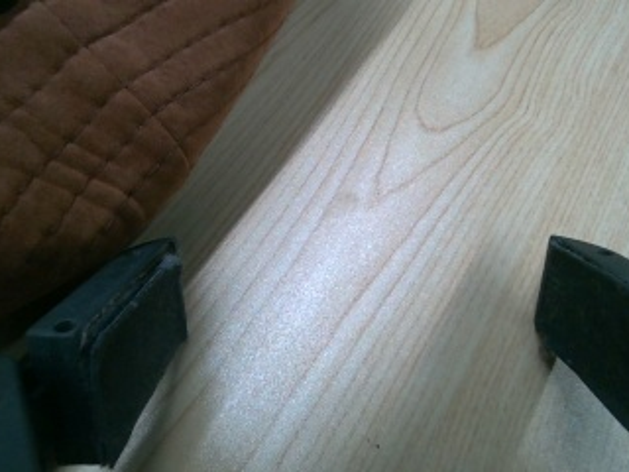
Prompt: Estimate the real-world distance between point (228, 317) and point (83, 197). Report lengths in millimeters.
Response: 47 mm

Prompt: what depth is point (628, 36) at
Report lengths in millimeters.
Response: 153 mm

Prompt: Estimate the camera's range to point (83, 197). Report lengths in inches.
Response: 3.2 in

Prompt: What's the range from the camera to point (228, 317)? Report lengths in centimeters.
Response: 11.1 cm

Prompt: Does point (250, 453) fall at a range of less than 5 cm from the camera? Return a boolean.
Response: False

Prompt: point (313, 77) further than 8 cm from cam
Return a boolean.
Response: True

